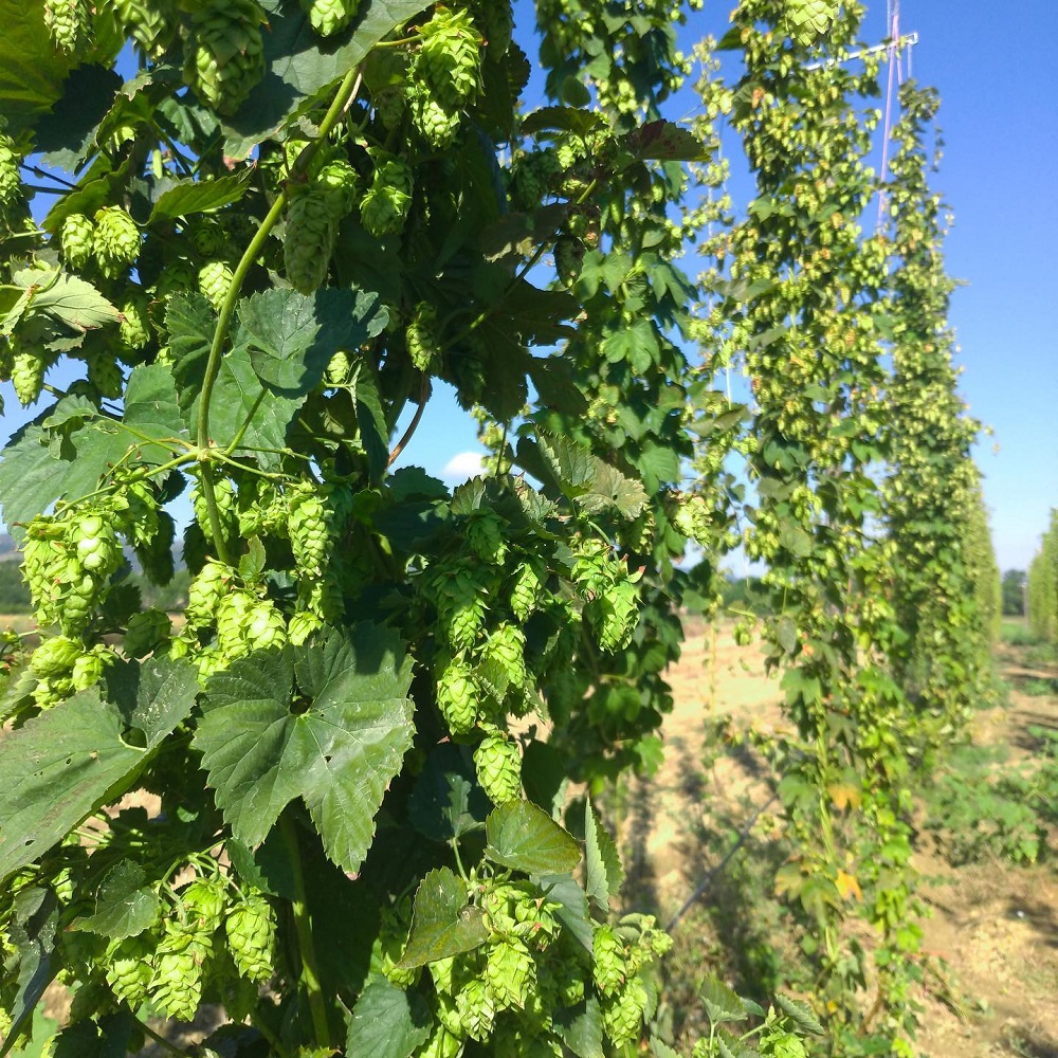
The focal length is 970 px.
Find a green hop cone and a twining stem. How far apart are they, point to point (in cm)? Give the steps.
Green hop cone: pixel (309, 237), depth ≈ 41.5 cm
Twining stem: pixel (232, 301), depth ≈ 39.2 cm
Difference across the image ≈ 4.2 cm
Depth difference = 41.5 − 39.2 = 2.3 cm
Straight-line distance = √(difference across the image² + depth difference²) = √(4.2² + 2.3²) = 4.8 cm
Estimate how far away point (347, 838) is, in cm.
43.6
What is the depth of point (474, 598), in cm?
46.2
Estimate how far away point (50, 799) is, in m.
0.443
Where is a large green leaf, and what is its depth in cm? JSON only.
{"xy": [310, 736], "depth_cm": 46.5}
